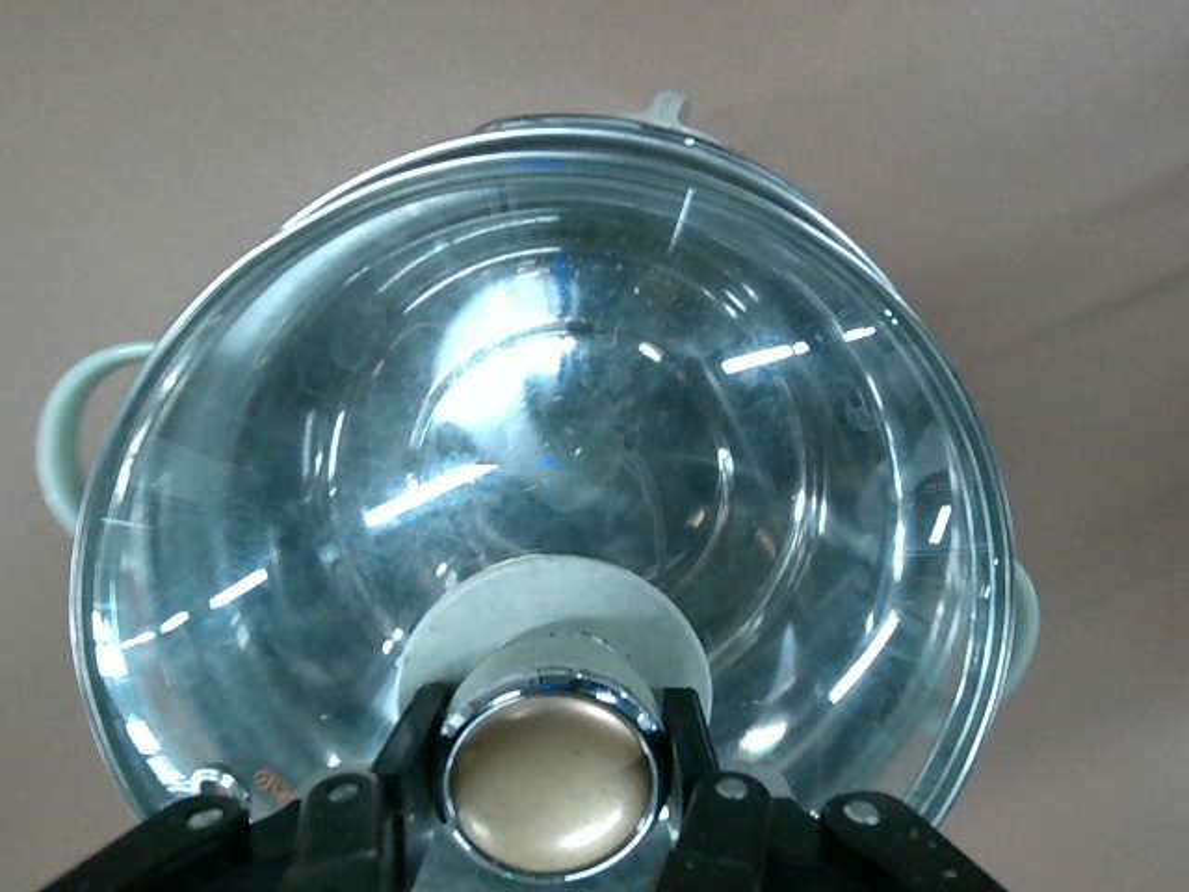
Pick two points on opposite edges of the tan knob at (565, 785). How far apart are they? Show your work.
True size ≈ 3.9 cm
Endpoints: (446, 785), (653, 785)
Apparent size = 653 - 446 = 207 px
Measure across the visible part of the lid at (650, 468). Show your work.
True size ≈ 23.2 cm
Endpoints: (98, 465), (995, 470)
Apparent size = sqrt((995 - 98)^2 + (470 - 465)^2) = 897 px
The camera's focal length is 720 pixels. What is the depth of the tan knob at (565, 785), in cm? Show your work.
Distance from the camera = focal length * true size / apparent size = 720 * 3.9 / 207 = 13.6 cm
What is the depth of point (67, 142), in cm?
30.4
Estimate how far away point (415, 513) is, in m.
0.241
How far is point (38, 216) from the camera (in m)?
0.310
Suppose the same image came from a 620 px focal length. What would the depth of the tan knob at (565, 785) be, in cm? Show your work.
Distance from the camera = focal length * true size / apparent size = 620 * 3.9 / 207 = 11.7 cm
